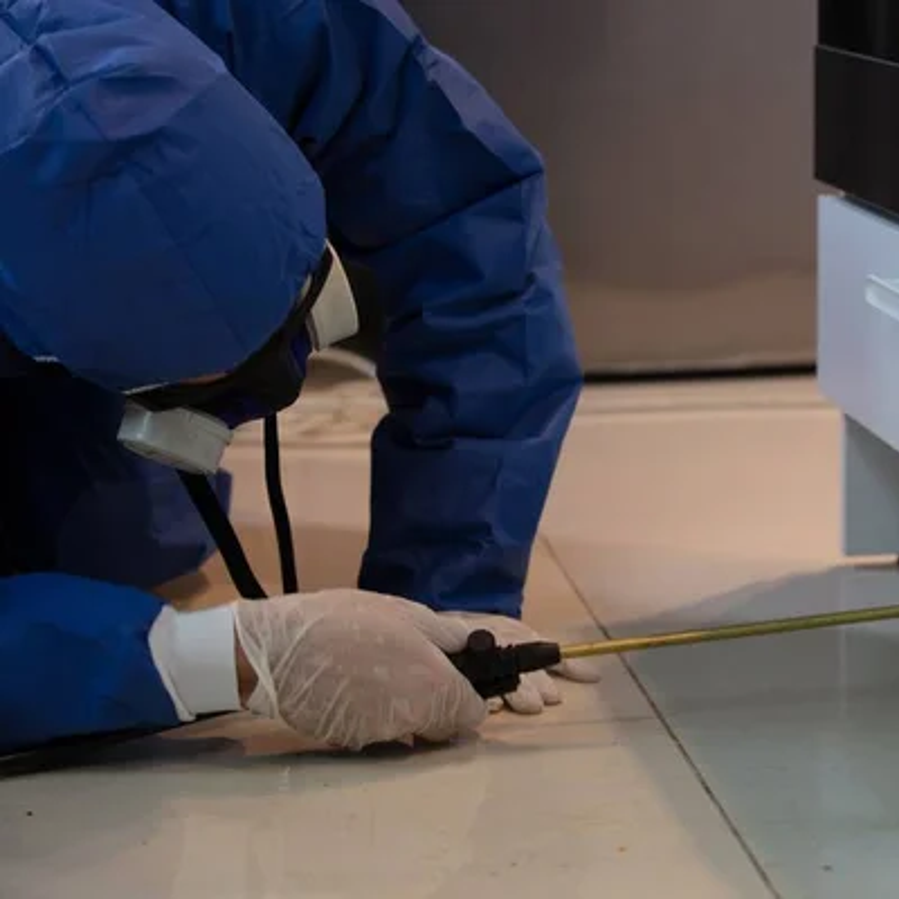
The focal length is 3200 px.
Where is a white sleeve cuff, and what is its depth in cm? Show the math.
Pixel: (196, 659)
Edges: (185, 612), (210, 713)
Apparent size = sqrt((210 - 185)**2 + (713 - 612)**2) = 104 px
True size ~ 6.3 cm
Distance = focal length * true size / apparent size = 3200 * 6.3 / 104 = 193.8 cm
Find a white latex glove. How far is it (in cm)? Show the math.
Pixel: (358, 668)
Edges: (239, 639), (482, 700)
Apparent size = sqrt((482 - 239)**2 + (700 - 639)**2) = 251 px
True size ~ 15.1 cm
Distance = focal length * true size / apparent size = 3200 * 15.1 / 251 = 192.5 cm
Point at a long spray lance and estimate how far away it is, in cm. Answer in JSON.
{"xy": [549, 655], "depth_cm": 201.5}
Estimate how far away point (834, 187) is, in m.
2.362
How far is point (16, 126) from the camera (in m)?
1.764
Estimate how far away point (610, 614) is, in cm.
228.8
